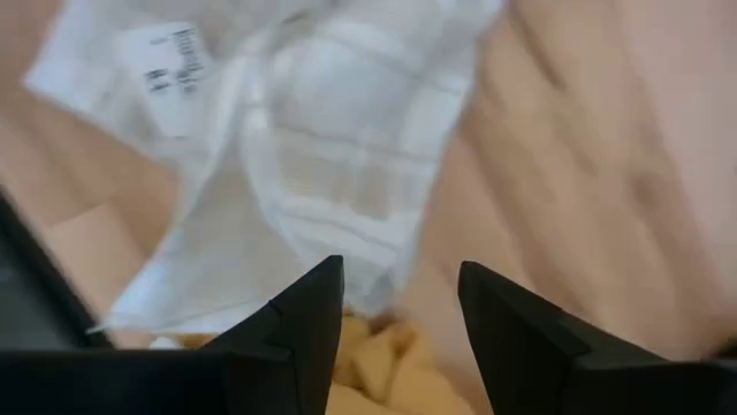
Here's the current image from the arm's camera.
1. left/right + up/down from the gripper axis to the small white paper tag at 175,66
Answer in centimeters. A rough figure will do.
11 centimeters to the left / 6 centimeters up
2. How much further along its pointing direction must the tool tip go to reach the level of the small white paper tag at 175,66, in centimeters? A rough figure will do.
About 11 centimeters
